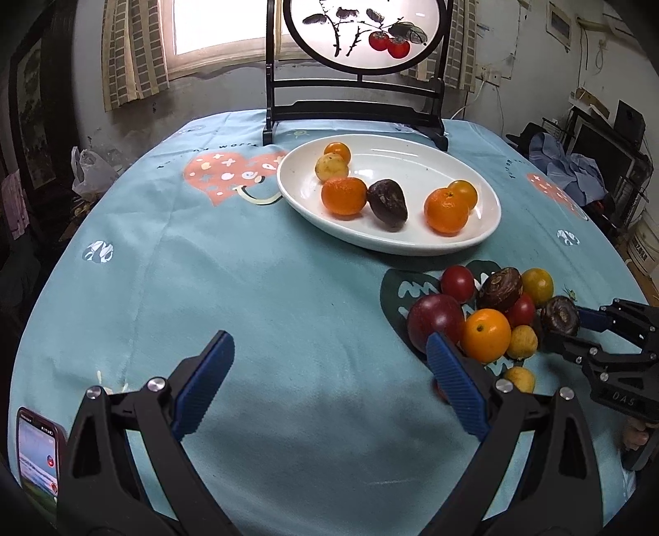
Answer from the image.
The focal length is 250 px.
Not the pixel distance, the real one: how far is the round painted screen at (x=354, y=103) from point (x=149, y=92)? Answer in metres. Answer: That's roughly 0.910m.
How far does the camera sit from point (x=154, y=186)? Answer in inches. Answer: 10.5in.
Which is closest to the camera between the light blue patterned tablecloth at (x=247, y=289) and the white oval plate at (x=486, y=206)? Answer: The light blue patterned tablecloth, I think.
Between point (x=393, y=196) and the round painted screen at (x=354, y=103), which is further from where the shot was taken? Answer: The round painted screen at (x=354, y=103) is farther.
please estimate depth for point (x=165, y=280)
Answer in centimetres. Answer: It's roughly 18.0cm from the lens.
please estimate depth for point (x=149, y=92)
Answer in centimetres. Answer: Close to 66.4cm.
